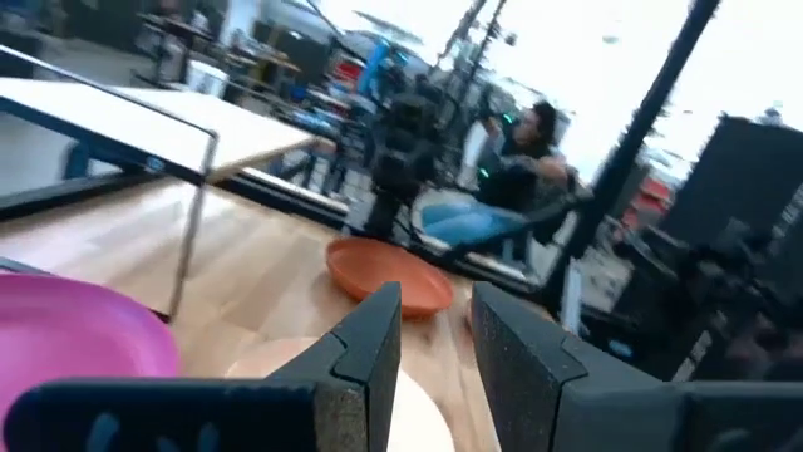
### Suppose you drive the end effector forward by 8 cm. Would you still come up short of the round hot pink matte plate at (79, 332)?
Yes.

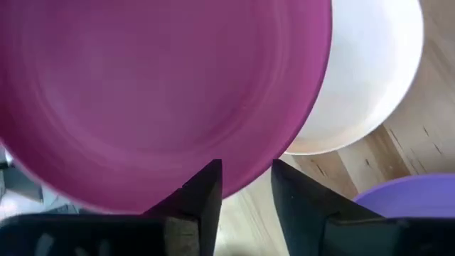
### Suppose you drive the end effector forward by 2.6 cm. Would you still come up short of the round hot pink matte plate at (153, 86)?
Yes.

